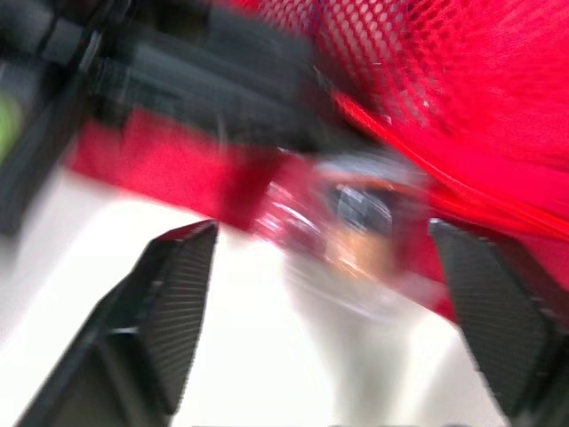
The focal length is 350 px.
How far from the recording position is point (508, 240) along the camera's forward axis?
0.255 ft

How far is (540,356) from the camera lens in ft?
0.198

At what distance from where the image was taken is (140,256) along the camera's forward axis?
73mm

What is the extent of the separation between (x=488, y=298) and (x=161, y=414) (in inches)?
2.77

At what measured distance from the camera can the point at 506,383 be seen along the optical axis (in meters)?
0.069

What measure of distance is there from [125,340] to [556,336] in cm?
7.3

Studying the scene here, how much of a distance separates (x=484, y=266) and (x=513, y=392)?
0.024 meters

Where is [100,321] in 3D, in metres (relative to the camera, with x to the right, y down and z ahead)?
(-0.032, 0.019, 0.060)

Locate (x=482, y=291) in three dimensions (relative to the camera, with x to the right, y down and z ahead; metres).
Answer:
(0.042, 0.017, 0.075)

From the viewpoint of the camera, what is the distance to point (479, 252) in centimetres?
7.7

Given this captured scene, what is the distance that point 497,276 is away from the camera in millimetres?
70

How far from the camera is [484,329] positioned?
76 millimetres

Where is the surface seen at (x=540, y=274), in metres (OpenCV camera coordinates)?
(0.049, 0.012, 0.067)

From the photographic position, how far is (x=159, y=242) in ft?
0.255

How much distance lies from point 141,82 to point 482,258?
3.37 inches

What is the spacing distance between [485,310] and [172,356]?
66mm

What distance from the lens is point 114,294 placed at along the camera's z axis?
64 millimetres
